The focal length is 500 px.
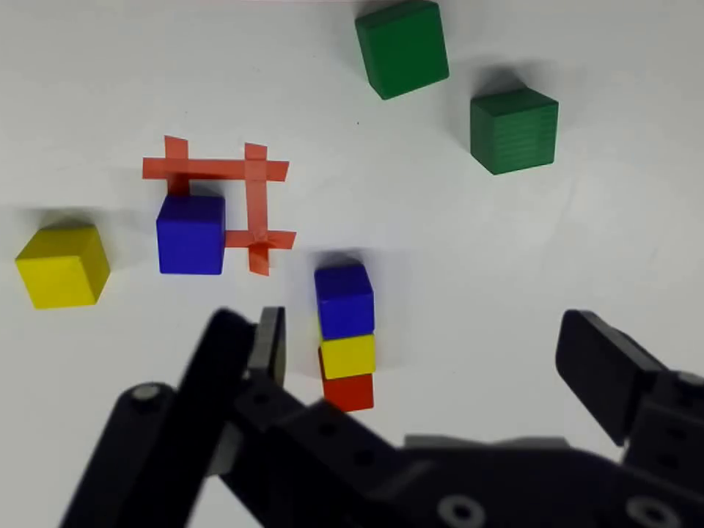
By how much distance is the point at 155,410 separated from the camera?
0.317 feet

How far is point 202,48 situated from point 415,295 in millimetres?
302

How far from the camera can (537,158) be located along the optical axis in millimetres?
399

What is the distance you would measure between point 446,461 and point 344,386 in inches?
16.82

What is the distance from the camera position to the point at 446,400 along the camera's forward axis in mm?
609

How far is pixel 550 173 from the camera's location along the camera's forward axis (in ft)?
1.540

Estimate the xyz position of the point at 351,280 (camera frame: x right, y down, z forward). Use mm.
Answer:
(-1, 15, 460)

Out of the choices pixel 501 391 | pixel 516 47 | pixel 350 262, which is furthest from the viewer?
pixel 501 391

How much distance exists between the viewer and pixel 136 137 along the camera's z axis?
38.8 centimetres

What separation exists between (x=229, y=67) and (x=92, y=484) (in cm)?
35.2

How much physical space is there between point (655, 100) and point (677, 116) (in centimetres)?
2.9

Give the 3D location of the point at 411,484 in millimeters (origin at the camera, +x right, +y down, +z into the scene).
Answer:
(9, 34, 77)

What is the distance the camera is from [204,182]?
0.417 m

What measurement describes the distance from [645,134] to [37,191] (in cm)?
52.6

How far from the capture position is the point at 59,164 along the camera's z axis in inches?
15.31

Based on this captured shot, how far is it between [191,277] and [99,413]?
20.8cm

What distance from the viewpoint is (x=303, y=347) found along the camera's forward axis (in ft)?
1.739

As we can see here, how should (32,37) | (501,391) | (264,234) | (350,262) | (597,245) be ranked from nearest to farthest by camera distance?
(32,37)
(264,234)
(350,262)
(597,245)
(501,391)

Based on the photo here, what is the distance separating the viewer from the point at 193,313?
48.5cm

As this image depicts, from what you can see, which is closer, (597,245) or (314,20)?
(314,20)

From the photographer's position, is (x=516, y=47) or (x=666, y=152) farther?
(x=666, y=152)

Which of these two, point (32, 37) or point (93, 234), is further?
point (93, 234)

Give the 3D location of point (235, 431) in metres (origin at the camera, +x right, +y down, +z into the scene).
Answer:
(-0.024, 0.035, 0.103)
